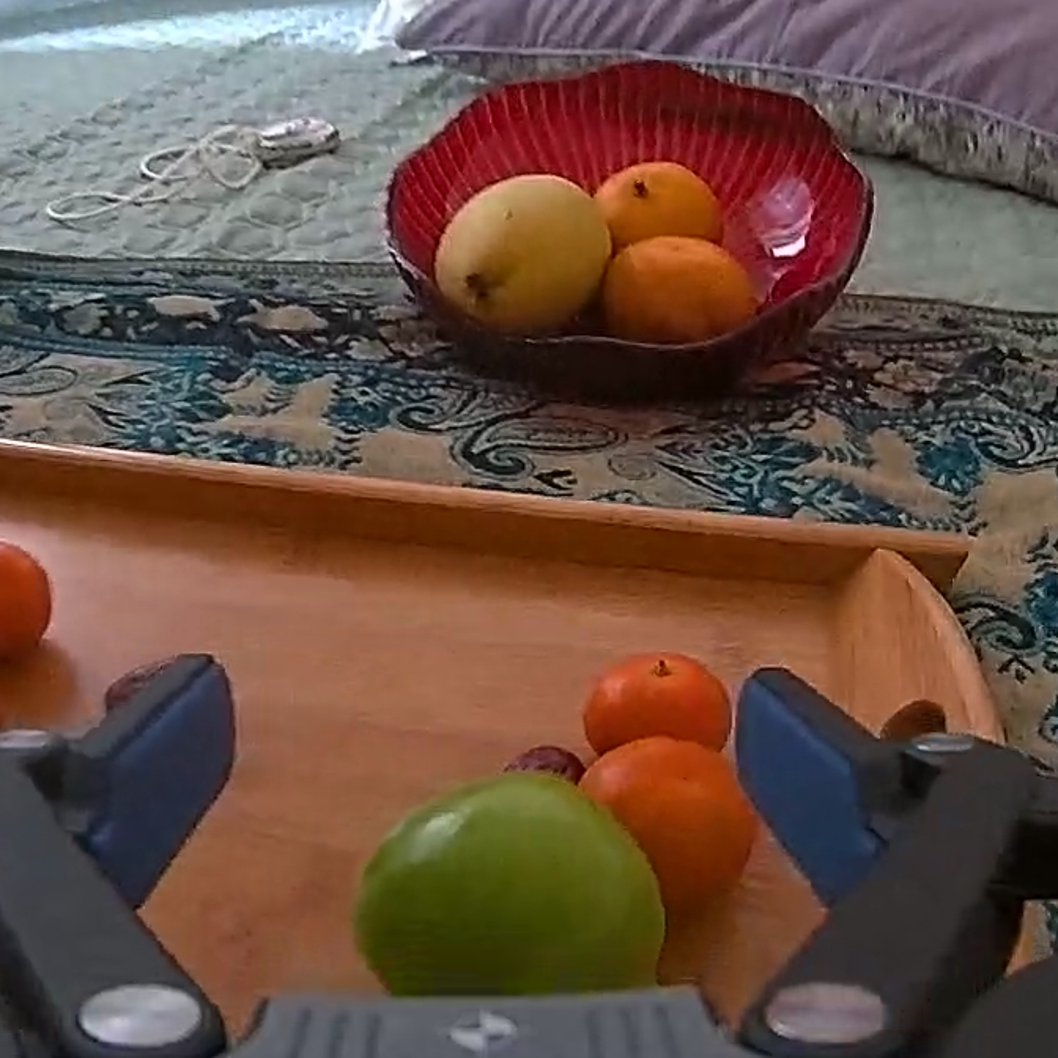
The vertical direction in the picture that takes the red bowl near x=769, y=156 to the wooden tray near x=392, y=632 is down.
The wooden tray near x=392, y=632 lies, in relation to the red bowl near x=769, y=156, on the left side of it in the image.
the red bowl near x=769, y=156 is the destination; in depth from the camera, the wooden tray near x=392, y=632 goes farther
